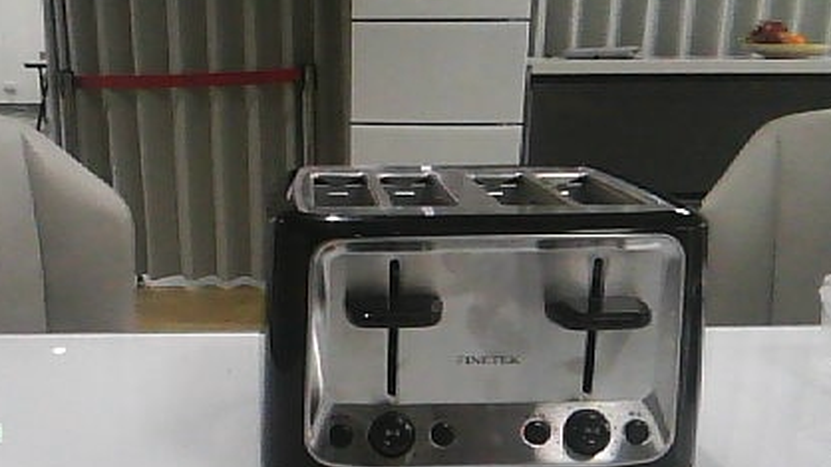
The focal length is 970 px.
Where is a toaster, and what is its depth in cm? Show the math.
Position in the image: (484, 328)
Opposite edges: (267, 330), (700, 330)
Apparent size = 700 - 267 = 433 px
True size: about 24.9 cm
Depth = focal length * true size / apparent size = 970 * 24.9 / 433 = 55.8 cm
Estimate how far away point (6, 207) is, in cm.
152.2
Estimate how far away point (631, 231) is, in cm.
54.1
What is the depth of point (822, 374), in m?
0.813
